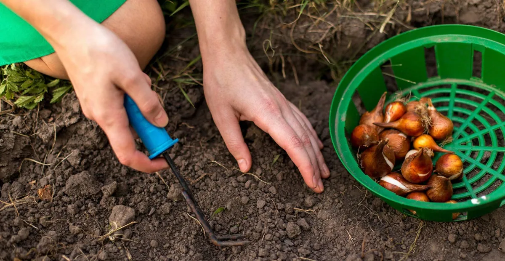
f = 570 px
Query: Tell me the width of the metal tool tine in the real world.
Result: 0.8 centimetres.
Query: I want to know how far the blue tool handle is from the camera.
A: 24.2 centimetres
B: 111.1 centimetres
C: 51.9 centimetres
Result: C
